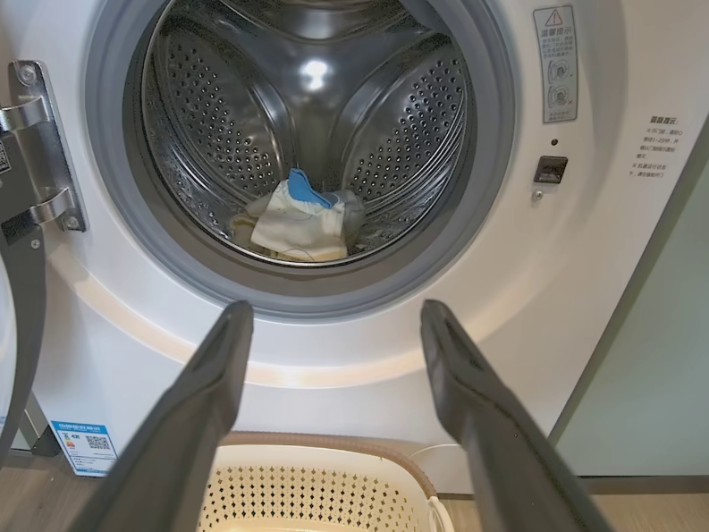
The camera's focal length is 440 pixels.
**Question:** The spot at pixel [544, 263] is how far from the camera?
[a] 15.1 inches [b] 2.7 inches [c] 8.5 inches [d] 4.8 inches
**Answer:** [a] 15.1 inches

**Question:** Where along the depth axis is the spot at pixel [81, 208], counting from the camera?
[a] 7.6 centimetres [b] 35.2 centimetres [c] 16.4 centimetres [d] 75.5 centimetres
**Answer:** [b] 35.2 centimetres

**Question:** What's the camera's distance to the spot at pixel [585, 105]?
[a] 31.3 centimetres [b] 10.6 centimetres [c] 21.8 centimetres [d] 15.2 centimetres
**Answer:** [a] 31.3 centimetres

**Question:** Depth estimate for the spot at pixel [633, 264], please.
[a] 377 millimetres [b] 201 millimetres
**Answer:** [a] 377 millimetres

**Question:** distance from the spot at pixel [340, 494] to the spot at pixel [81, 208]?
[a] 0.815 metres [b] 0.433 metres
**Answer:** [b] 0.433 metres

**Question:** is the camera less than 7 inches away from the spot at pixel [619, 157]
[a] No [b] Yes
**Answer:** [a] No

